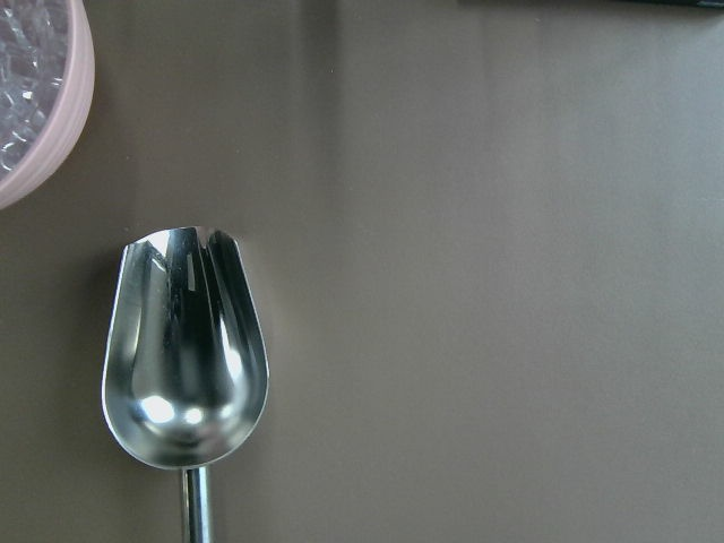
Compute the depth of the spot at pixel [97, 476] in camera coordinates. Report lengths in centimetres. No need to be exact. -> ~34 centimetres
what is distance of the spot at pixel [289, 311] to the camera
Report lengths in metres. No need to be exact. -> ~0.35 metres
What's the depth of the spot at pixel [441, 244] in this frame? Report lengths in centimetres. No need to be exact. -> ~36 centimetres
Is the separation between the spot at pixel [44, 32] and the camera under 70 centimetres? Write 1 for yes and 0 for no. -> 1
